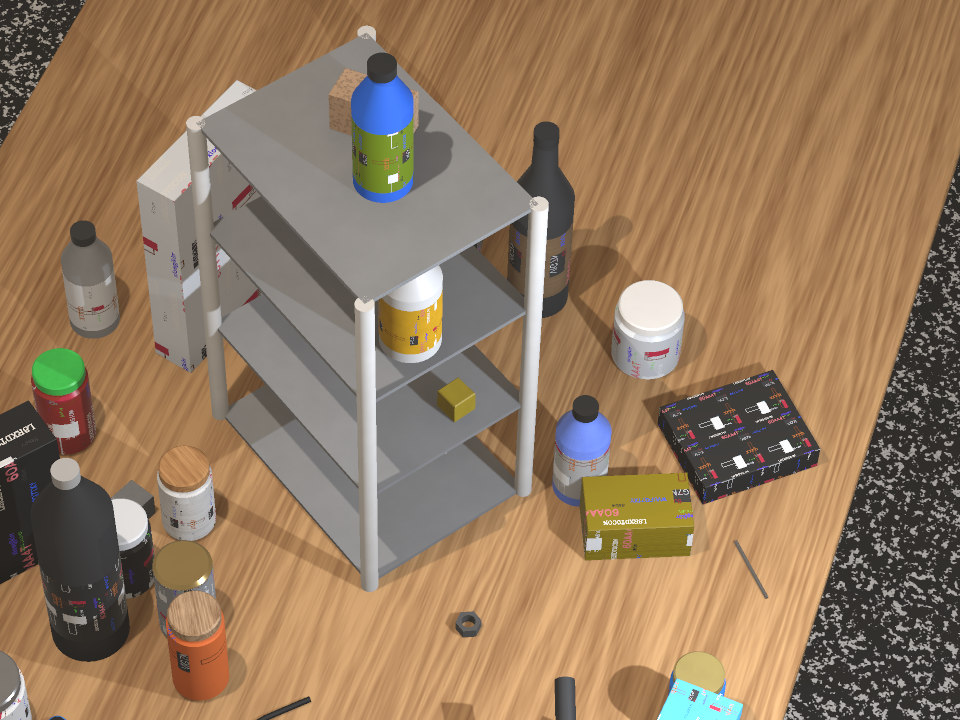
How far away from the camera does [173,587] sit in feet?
10.361

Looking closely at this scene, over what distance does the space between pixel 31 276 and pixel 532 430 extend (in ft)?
2.302

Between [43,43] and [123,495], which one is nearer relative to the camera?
[123,495]

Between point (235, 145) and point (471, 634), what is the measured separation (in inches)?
25.02

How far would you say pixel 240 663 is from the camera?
324.0 centimetres

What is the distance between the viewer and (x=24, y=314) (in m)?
3.535

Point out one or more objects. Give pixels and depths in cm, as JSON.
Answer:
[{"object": "bottle", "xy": [89, 283], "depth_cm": 343.1}, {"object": "box", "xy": [738, 436], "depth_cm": 340.1}]

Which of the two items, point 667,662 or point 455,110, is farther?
point 455,110

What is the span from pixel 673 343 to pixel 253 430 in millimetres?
511

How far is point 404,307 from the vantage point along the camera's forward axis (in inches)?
117.81

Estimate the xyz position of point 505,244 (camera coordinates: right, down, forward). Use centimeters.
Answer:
(3.2, -14.5, 361.8)

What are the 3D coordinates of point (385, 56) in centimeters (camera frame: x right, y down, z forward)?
(-9.4, -30.1, 286.4)

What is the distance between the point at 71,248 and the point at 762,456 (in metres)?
0.850

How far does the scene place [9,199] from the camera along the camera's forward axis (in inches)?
143.56

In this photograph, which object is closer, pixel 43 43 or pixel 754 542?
pixel 754 542

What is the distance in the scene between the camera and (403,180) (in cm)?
296.4

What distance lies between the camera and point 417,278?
2.978 m

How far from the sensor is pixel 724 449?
3389 mm
